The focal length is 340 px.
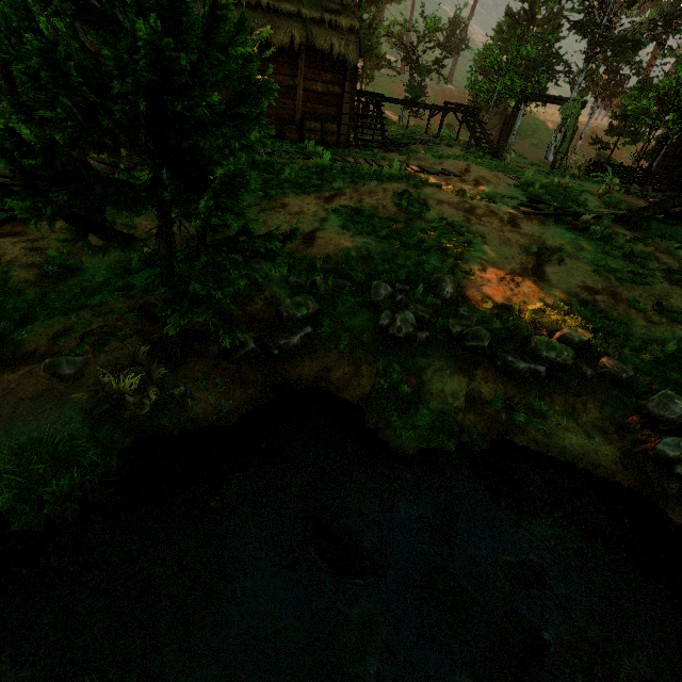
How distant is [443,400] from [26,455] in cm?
384

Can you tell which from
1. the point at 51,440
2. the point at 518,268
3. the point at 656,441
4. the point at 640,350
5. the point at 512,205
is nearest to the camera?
the point at 51,440

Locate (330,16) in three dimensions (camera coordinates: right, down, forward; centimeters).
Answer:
(-38, -1205, 1266)

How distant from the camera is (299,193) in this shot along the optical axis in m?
8.08

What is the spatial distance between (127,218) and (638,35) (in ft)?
111

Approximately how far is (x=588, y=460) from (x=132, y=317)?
17.2 feet

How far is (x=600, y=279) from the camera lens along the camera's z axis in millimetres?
6020

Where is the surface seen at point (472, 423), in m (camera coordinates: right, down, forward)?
(1.45, 0.91, 3.75)

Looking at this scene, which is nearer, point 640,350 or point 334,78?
point 640,350

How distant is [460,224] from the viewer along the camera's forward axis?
741cm

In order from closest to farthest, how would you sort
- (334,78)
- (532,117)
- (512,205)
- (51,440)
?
(51,440), (512,205), (334,78), (532,117)

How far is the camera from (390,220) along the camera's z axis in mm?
7258

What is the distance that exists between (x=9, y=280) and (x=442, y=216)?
7.57m

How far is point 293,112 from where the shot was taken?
13969mm

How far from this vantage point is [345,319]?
15.2 feet

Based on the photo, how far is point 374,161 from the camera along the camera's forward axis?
12469 millimetres

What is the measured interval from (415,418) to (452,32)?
175 feet

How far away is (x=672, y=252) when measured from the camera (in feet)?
21.9

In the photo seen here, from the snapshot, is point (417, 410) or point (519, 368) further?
point (519, 368)

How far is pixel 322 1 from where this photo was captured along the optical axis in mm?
12586

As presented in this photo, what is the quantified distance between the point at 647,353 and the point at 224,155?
5.99 meters

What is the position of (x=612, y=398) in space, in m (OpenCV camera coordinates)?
(3.38, 0.71, 4.25)

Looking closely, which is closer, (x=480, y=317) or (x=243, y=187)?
(x=243, y=187)
